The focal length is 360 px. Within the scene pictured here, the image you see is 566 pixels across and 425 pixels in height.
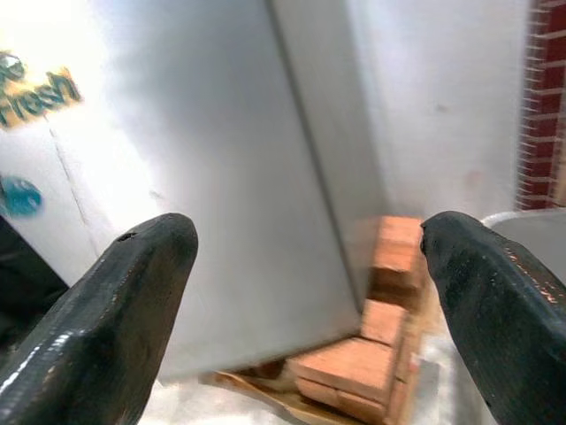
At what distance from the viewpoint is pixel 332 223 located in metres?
0.551

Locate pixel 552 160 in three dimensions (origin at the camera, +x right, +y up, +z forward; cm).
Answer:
(54.6, 9.5, 73.3)

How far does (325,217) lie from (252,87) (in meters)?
0.214

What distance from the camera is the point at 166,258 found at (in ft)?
0.264

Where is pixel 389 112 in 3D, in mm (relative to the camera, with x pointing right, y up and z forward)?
(246, 221, 838)

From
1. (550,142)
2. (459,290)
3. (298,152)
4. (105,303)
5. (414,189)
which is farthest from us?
(414,189)

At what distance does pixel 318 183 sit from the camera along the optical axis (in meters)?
0.504

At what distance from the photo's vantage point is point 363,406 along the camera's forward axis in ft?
2.253

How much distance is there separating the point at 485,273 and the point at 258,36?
0.370 m

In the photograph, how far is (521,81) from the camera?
68.7 cm

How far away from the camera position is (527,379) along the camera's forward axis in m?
0.062

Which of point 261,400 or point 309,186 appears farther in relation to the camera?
point 261,400

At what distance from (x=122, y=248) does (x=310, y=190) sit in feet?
1.400

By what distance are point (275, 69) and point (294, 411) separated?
71.7 cm

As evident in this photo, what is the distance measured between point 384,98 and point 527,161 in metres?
0.331

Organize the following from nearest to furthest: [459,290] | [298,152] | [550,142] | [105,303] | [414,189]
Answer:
1. [105,303]
2. [459,290]
3. [298,152]
4. [550,142]
5. [414,189]

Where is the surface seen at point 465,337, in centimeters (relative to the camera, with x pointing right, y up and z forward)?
(4.1, -2.9, 8.0)

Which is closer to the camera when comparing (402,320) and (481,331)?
(481,331)

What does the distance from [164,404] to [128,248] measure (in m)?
1.066

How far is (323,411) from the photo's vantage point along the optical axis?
76.7cm

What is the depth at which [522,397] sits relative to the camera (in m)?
0.064

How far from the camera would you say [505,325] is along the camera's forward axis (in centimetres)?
6.7

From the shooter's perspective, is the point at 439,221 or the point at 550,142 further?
the point at 550,142
